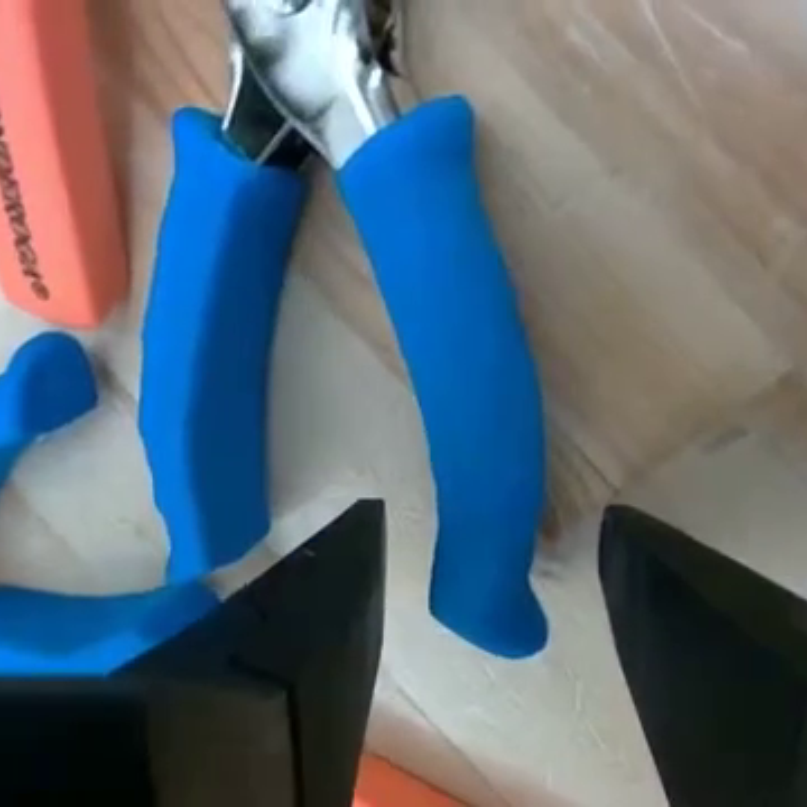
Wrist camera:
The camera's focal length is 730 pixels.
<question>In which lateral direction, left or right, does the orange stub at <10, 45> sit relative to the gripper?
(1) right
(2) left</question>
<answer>(2) left</answer>
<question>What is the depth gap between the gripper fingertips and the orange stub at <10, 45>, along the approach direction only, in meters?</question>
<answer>0.010 m</answer>
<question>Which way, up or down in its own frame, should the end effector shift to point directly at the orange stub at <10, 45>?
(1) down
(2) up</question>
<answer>(2) up</answer>
